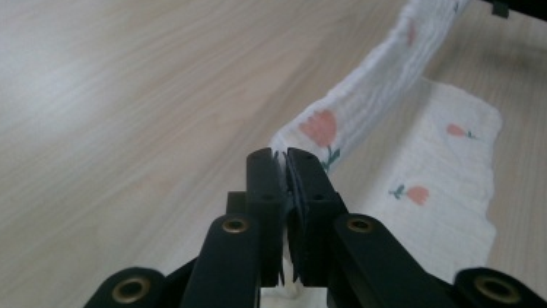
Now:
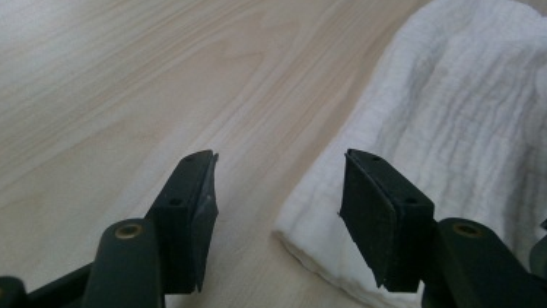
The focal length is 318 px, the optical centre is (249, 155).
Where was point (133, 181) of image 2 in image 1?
[156, 214]
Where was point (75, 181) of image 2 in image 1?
[118, 217]
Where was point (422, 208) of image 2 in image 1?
[326, 204]
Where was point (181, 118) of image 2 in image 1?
[188, 170]
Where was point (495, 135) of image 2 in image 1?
[427, 163]
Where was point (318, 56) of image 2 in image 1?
[286, 117]
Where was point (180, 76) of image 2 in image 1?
[187, 140]
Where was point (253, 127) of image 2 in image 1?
[242, 173]
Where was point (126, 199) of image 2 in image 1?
[152, 226]
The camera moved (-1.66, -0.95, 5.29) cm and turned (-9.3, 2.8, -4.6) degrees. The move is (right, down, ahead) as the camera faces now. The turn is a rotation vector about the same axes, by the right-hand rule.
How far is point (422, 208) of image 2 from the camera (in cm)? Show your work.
Match in image 1: (326, 204)
Lens distortion: small
Without the rotation = (326, 204) rotated by (9.3, -2.8, 4.6) degrees = (307, 157)
Disparity in x = 307 - 422 = -115 px
Pixels from centre = 307 - 249 = 58 px
Depth = (focal length × move right - pixels from centre × move ahead) / disparity = (318 × (-1.66) - 58 × 5.29) / (-115) = (-527.88 - 306.82) / (-115) = -834.7 / (-115) = 7.3 cm
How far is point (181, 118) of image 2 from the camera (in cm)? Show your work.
Match in image 1: (188, 170)
Lens distortion: small
Without the rotation = (188, 170) rotated by (9.3, -2.8, 4.6) degrees = (172, 112)
Disparity in x = 172 - 181 = -9 px, too small to triangulate
Estimated depth ≈ 15.6 cm
